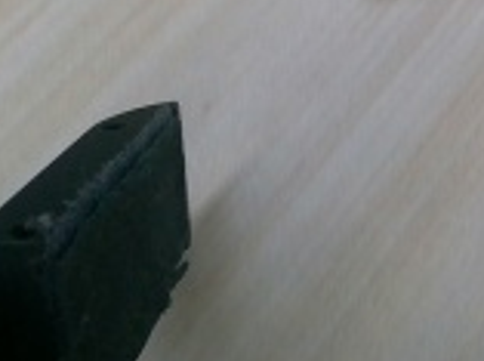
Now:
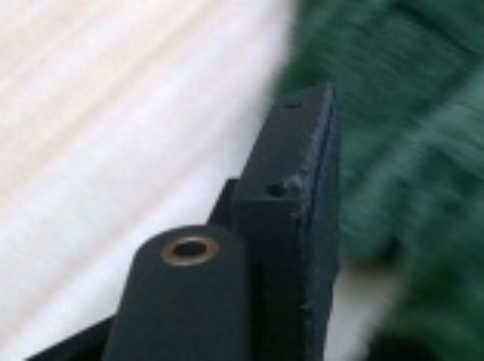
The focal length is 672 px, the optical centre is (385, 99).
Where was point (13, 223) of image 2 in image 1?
out of view
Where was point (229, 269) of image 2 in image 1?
on the gripper
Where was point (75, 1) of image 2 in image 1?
out of view
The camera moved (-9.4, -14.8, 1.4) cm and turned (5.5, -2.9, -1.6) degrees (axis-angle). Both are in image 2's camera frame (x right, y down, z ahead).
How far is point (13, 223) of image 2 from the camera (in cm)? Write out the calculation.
Same point in image 1: out of view, so can't triangulate
Estimated depth ≈ 17.8 cm
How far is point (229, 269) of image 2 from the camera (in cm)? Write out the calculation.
Same point in image 1: it moves with the camera, so can't triangulate
Estimated depth ≈ 6.5 cm
